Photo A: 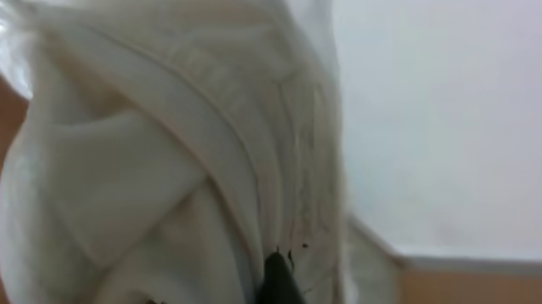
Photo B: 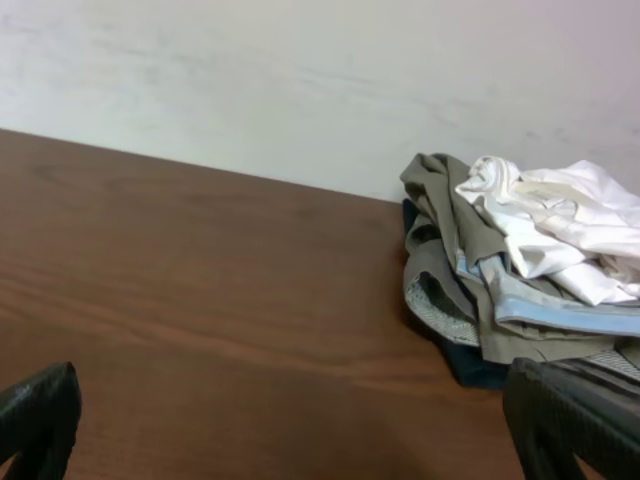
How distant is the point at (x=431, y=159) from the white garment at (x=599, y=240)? The white garment at (x=599, y=240) and the point at (x=431, y=159) are 19.7 centimetres apart.
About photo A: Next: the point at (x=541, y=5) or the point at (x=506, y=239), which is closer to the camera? Of the point at (x=506, y=239) and the point at (x=541, y=5), the one nearer the lens is the point at (x=541, y=5).
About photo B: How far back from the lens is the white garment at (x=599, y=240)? From the lens, the white garment at (x=599, y=240) is about 33.9 centimetres away.
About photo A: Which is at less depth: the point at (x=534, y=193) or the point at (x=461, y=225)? Between the point at (x=534, y=193) and the point at (x=461, y=225), the lens is nearest to the point at (x=534, y=193).
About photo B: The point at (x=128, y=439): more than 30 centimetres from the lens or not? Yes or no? no
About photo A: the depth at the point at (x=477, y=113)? The z-distance from the camera to the point at (x=477, y=113) is 37.2 centimetres.
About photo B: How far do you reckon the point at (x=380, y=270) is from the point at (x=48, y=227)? The point at (x=48, y=227) lies at a distance from the point at (x=380, y=270) of about 34.4 centimetres.
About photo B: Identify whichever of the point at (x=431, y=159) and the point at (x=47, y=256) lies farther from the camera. Comparing the point at (x=431, y=159) with the point at (x=47, y=256), the object at greater depth is the point at (x=431, y=159).
